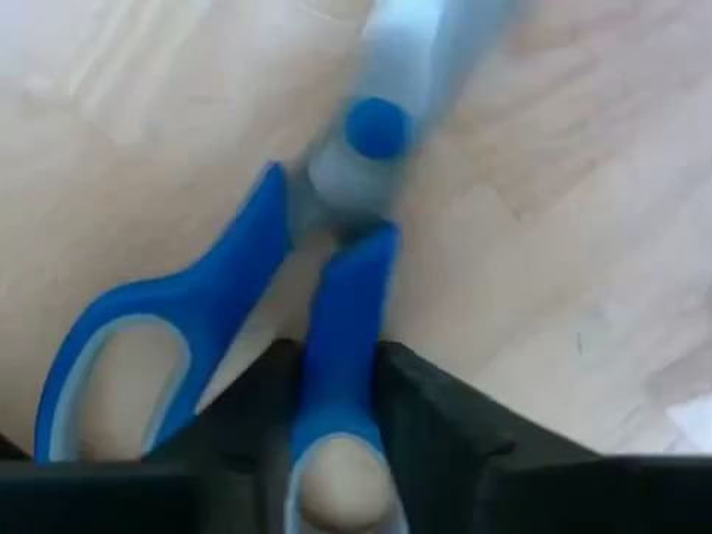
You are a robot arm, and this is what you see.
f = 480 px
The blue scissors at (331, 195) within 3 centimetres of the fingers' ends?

no

